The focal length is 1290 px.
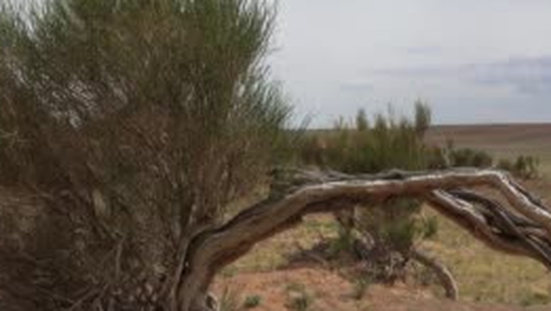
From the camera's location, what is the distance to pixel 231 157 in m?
11.1

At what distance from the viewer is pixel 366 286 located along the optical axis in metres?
21.4

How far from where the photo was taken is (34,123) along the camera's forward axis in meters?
10.8

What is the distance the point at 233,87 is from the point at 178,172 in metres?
0.86

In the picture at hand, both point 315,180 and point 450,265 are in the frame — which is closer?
point 315,180

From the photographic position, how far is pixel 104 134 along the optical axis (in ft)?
35.4

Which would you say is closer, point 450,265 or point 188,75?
point 188,75

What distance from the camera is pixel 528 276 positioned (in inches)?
1022

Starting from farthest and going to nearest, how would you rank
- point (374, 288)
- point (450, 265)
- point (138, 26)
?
point (450, 265) → point (374, 288) → point (138, 26)

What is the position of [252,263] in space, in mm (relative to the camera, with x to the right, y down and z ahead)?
(-458, 2125, 25467)

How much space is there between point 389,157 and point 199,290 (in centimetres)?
1747

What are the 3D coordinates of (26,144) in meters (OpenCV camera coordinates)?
(-2.08, -0.09, 10.80)

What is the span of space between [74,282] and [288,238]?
18.4 m

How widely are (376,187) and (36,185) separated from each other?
9.46 ft

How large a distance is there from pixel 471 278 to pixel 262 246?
5.13 meters

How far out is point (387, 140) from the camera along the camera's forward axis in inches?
1122

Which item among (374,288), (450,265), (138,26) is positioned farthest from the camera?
(450,265)

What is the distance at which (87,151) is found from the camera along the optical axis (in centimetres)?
1081

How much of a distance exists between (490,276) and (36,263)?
53.7 ft

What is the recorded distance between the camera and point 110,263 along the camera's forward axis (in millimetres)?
10829

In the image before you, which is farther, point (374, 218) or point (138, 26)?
point (374, 218)

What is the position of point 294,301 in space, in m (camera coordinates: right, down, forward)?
(0.29, 2.21, 19.60)

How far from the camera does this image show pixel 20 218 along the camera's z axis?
36.8 ft
